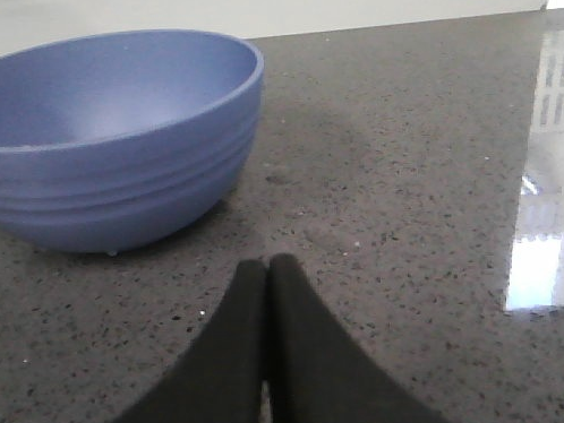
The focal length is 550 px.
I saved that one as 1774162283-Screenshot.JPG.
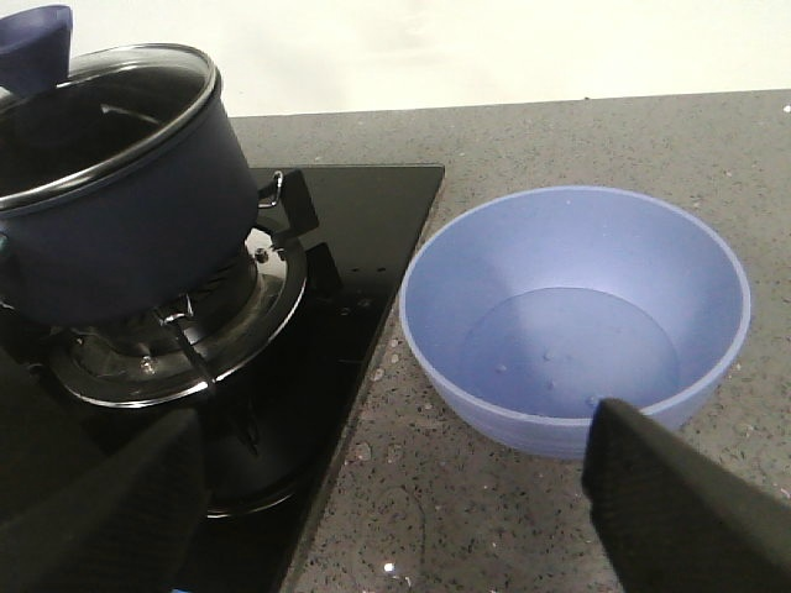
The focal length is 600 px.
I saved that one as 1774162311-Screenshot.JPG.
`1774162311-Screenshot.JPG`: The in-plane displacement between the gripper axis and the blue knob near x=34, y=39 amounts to 17.0 centimetres left and 7.8 centimetres up.
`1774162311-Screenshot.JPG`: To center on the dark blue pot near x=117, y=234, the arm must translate left.
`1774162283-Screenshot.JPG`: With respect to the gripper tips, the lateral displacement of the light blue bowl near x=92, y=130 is 10.0 centimetres left.
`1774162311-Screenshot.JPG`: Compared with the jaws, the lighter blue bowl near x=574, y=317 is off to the right.
